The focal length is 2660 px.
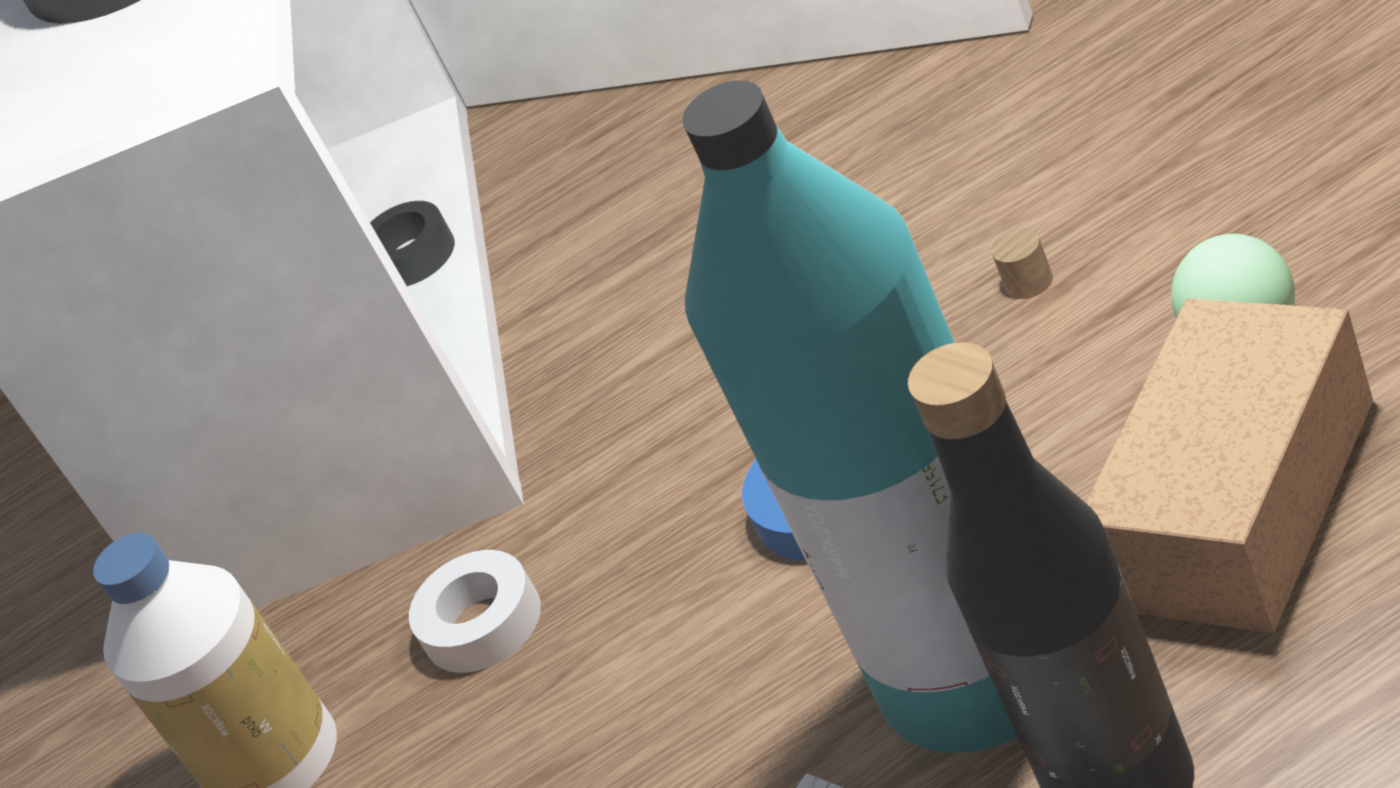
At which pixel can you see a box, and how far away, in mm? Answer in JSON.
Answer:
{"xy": [1232, 459], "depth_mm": 1081}

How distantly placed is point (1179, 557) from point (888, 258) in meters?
0.206

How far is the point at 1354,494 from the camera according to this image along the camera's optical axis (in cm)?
112.0

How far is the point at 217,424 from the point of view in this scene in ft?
4.106

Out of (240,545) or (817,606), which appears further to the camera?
(240,545)

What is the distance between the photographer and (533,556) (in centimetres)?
128.0

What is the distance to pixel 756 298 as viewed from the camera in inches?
37.28

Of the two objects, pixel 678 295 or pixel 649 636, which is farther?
pixel 678 295

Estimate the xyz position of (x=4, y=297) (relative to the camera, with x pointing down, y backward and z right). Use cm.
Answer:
(-4.3, -119.0, -31.1)

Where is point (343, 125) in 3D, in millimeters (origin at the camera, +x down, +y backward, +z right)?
(-159, -1573, -211)

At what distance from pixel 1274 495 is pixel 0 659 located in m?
0.671

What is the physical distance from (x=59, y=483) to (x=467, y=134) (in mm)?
311

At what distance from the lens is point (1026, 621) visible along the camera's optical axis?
95.2cm

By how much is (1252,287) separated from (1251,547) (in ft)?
0.517

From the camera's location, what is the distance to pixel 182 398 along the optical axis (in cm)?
123.9

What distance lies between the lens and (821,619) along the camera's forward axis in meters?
1.180

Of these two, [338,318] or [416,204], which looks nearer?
[338,318]

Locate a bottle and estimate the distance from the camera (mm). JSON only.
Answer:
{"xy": [210, 671], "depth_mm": 1164}

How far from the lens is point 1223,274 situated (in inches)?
46.02
